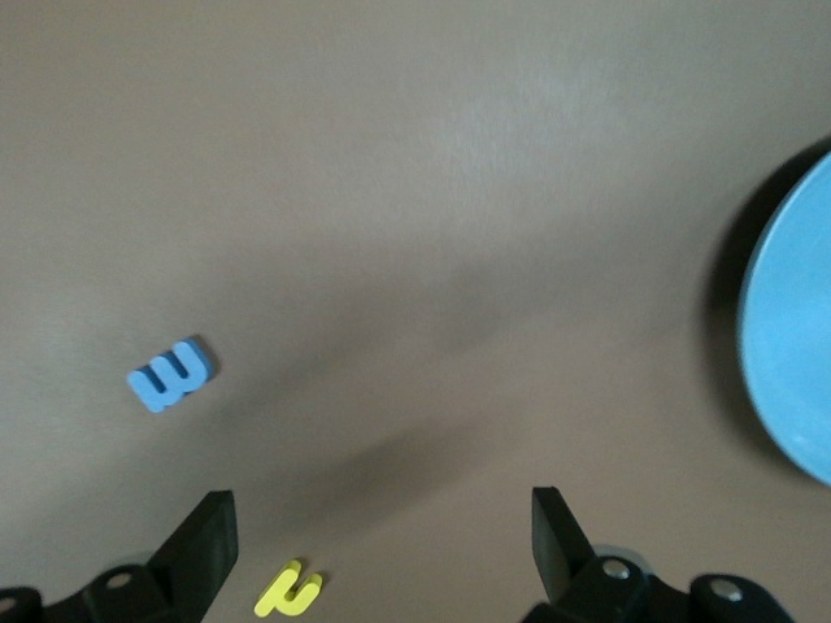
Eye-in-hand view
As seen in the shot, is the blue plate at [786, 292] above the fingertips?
Yes
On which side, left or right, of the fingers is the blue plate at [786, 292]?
Right
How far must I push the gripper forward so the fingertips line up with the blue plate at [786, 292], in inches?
About 3.7 in
